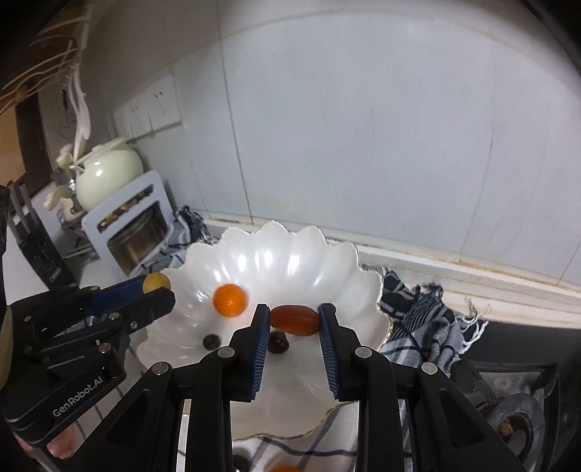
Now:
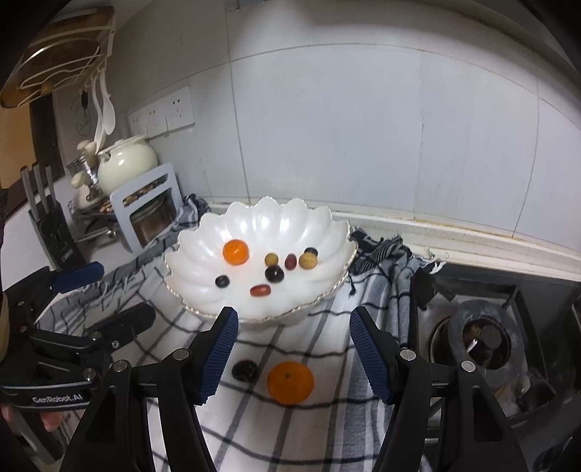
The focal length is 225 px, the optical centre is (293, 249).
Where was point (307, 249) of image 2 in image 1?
[322, 306]
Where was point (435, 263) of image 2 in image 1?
[476, 325]
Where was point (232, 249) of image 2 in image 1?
[225, 299]
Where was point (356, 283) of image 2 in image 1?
hidden
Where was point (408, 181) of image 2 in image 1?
[462, 216]
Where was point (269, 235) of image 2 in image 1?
[275, 277]
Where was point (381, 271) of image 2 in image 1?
[414, 343]
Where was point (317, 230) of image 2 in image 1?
[336, 275]
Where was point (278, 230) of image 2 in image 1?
[286, 270]
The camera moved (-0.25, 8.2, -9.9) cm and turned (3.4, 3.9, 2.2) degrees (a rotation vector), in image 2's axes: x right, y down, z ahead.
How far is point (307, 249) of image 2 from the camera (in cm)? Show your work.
In image 1: (322, 306)
Lens distortion: small
With the camera's turn undone = (322, 306) rotated by (-3.4, -3.9, -2.2) degrees = (309, 319)
Disparity in y = 319 - 249 = 70 px
Pixels from centre = 319 - 249 = 70 px
Depth = (focal length * move down - pixels from centre * move ahead) / disparity = (225 * 8.2 - 70 * (-9.9)) / 70 = (1845 - (-693)) / 70 = 2538 / 70 = 36.3 cm
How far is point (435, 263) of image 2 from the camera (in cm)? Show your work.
In image 1: (476, 325)
Lens distortion: too large to triangulate
Depth ~ 32.3 cm
